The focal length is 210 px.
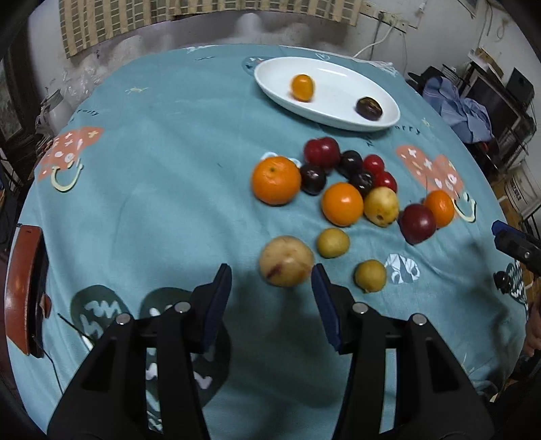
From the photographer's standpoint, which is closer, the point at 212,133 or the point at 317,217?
the point at 317,217

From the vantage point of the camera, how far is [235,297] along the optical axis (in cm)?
14.9

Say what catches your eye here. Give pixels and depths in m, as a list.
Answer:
- small orange fruit [303, 87]: 0.269 m
- tan fruit [286, 261]: 0.141 m
- white oval plate [338, 91]: 0.327 m
- dark brown fruit [369, 108]: 0.271 m

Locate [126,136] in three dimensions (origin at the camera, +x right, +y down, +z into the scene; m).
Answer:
(-0.196, -0.107, 0.218)

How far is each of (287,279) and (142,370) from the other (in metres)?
0.111

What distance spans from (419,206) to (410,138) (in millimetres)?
196

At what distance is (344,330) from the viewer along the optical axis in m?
0.067

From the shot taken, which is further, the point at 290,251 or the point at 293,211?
the point at 293,211

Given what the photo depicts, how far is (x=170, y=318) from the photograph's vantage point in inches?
2.63

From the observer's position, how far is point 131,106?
254mm

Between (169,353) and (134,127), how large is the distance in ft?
0.961

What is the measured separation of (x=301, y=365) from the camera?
4.94 inches

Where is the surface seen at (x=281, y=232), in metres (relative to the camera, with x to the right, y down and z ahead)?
(0.009, 0.015, 0.180)

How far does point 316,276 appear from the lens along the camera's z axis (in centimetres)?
10.6

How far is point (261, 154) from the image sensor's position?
22.3cm

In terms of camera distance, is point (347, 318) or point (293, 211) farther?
point (293, 211)

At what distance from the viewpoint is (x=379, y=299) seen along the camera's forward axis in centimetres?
15.7

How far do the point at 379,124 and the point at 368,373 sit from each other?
0.279 m
